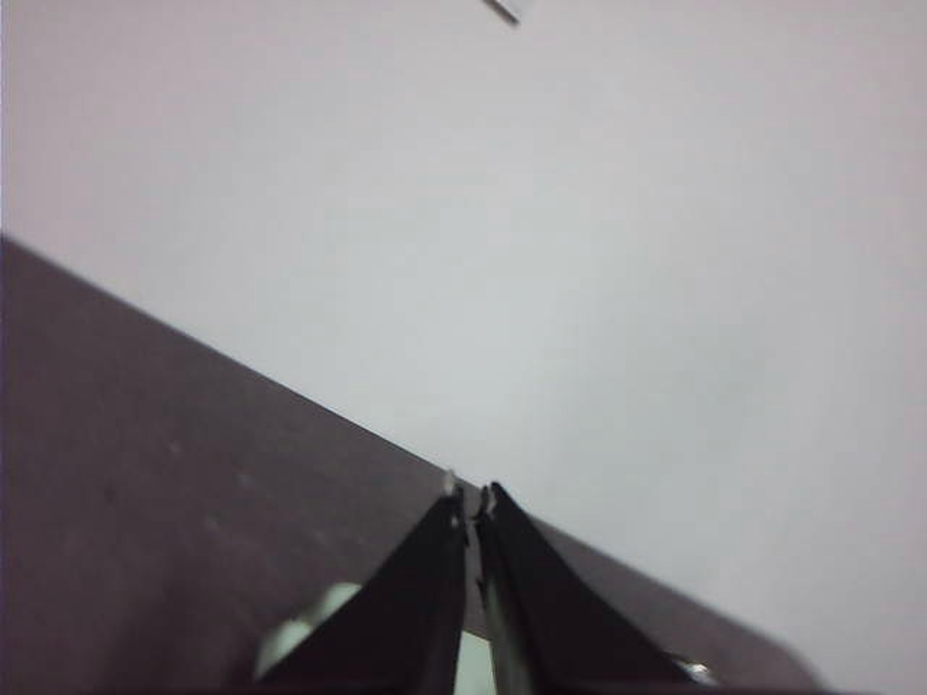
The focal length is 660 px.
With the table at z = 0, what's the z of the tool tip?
The tips are 30 cm up.
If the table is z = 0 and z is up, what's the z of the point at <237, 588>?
Its height is 0 cm.
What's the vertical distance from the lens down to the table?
It's 36 cm up.
